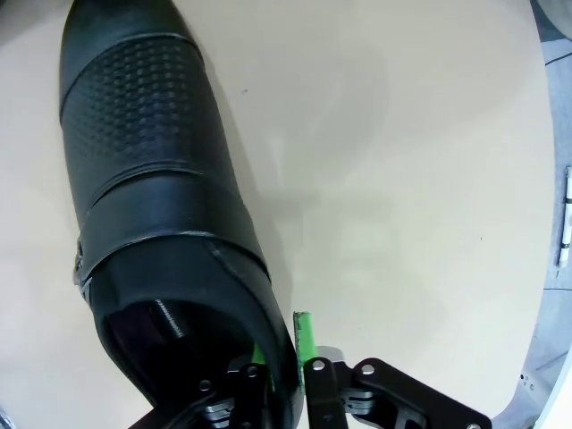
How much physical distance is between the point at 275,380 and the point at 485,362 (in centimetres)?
23.0

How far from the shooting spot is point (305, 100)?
0.174 meters

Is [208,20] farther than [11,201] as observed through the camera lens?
No

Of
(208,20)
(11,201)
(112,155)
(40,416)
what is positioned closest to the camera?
(112,155)

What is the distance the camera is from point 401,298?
206mm

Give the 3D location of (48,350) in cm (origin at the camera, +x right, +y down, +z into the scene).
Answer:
(-20.7, 11.4, 21.7)

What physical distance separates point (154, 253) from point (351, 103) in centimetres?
13.7

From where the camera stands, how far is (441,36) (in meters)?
0.164

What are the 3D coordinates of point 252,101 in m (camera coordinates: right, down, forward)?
(-0.018, -0.066, 0.173)

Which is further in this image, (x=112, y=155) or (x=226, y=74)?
(x=226, y=74)

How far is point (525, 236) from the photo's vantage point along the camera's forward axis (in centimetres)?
19.9

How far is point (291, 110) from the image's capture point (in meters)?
0.175

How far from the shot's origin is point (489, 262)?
20.3 centimetres

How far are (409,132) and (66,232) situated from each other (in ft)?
0.763

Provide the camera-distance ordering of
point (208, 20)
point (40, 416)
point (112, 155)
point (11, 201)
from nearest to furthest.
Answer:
point (112, 155) < point (208, 20) < point (11, 201) < point (40, 416)

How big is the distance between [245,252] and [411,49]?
0.157m

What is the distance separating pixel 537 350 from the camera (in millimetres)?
1267

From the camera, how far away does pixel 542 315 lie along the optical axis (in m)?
1.208

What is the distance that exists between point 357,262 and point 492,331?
141 millimetres

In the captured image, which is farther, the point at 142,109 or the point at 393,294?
the point at 393,294

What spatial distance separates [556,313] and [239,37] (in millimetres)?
1867

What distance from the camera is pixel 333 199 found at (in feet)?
0.618

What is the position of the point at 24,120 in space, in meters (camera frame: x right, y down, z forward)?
(-0.183, -0.071, 0.169)
